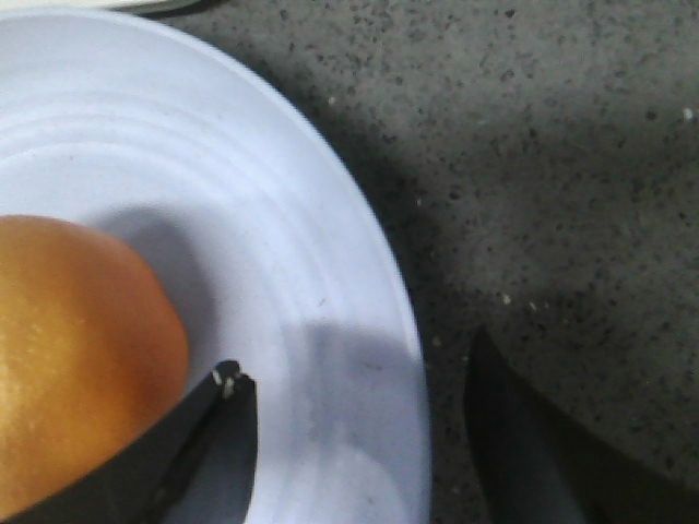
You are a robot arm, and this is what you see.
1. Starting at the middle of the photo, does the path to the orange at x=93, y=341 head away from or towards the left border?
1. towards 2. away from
1
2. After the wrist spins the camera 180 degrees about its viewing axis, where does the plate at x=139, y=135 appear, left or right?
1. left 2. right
2
